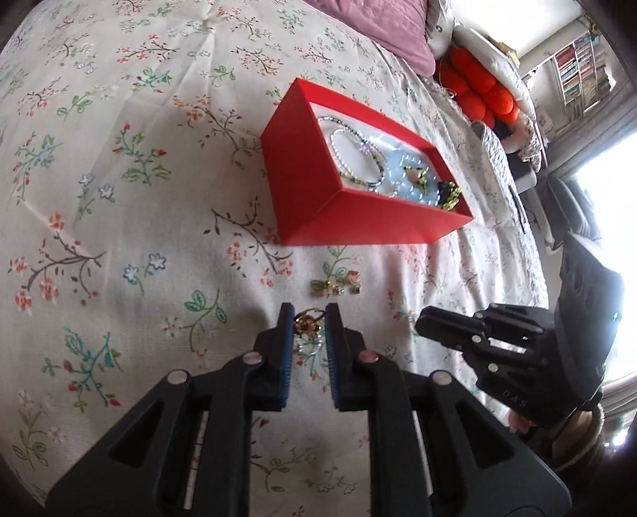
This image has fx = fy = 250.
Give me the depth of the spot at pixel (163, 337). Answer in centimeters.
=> 9.3 centimeters
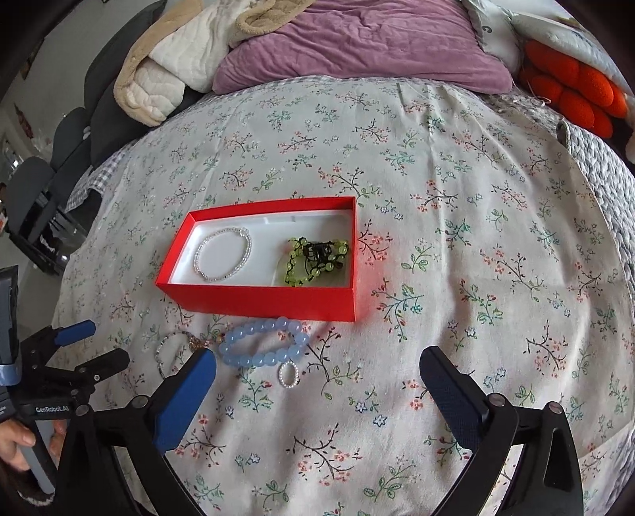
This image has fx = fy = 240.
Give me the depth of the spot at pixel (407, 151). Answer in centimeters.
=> 28.9 centimeters
